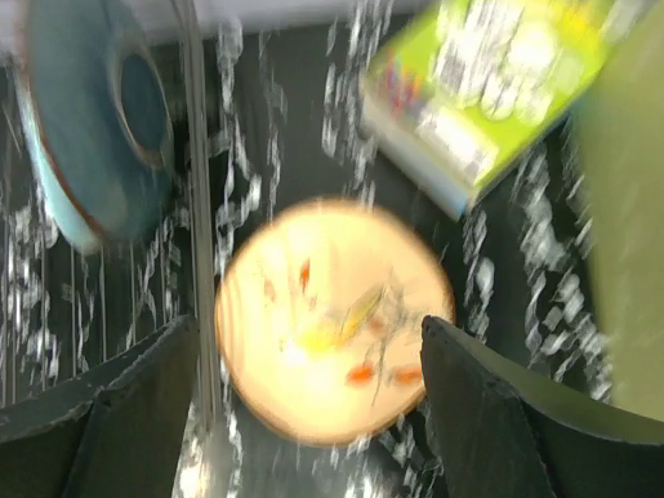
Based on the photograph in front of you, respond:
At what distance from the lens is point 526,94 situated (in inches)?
15.98

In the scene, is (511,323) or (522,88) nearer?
(522,88)

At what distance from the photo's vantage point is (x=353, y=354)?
438mm

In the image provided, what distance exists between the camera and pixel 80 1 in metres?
0.35

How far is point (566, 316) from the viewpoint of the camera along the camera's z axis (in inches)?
17.16

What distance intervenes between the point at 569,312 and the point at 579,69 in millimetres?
199

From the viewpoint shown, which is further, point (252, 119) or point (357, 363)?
point (252, 119)

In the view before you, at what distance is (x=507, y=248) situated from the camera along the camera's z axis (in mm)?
453

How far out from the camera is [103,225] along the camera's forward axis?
0.36 metres

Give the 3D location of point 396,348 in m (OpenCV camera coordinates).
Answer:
(0.055, 0.086, 0.433)

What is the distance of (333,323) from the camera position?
0.45 m

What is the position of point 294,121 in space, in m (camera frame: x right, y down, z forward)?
(-0.037, -0.125, 0.500)

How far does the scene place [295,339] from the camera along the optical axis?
0.45 metres

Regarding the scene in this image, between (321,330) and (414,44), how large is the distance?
0.25 metres

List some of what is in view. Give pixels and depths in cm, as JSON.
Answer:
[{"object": "flat orange-tan plate", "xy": [335, 321], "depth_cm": 44.5}]

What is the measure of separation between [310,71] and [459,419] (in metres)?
0.46

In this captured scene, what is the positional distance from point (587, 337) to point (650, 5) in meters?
0.25

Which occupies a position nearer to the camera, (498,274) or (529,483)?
(529,483)
